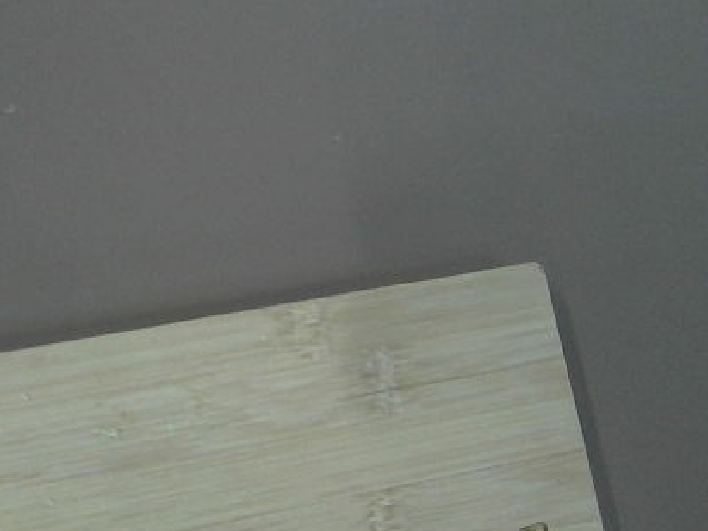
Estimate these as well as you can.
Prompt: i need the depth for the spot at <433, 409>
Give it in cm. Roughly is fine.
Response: 26

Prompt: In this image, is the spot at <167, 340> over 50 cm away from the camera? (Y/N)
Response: N

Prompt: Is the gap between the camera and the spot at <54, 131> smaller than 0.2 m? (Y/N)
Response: N

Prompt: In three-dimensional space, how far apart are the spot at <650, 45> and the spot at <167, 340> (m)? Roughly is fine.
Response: 0.21

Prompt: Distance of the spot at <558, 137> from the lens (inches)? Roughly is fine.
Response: 12

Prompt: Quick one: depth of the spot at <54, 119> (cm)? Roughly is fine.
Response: 27

